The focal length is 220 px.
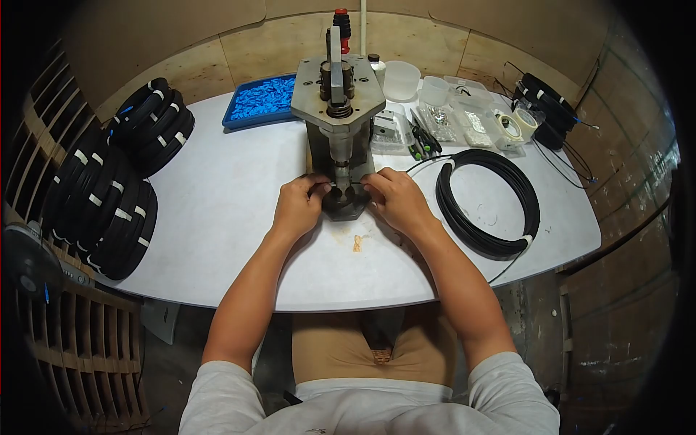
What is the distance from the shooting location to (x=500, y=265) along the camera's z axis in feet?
1.265

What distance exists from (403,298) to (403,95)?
1.934ft

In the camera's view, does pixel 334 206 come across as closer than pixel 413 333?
Yes

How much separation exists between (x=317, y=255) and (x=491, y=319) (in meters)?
0.333

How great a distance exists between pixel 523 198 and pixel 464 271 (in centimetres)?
32.3

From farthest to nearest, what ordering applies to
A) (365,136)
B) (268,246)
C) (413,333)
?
(413,333) → (365,136) → (268,246)

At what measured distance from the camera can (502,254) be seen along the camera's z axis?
38.4cm

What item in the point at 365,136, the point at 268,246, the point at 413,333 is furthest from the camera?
the point at 413,333

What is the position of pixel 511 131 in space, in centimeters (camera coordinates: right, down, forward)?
(51.9, -27.5, 51.6)

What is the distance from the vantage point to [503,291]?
1.052 metres

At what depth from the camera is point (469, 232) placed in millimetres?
393

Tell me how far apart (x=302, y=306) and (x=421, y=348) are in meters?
0.309

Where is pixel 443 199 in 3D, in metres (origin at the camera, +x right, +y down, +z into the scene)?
(0.206, -0.043, 0.441)

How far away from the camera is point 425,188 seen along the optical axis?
48.6 cm

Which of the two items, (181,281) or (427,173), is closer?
(181,281)

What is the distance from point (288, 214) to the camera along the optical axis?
1.159 feet

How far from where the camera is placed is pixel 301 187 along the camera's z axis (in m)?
0.361

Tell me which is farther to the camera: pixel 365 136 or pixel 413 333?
pixel 413 333

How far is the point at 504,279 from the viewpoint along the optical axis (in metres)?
0.379

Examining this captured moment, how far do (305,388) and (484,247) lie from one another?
50.0 centimetres

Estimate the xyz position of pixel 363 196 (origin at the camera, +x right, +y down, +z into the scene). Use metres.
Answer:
(0.036, -0.048, 0.454)

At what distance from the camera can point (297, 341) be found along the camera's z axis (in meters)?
0.466

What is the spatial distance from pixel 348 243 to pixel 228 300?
239 millimetres
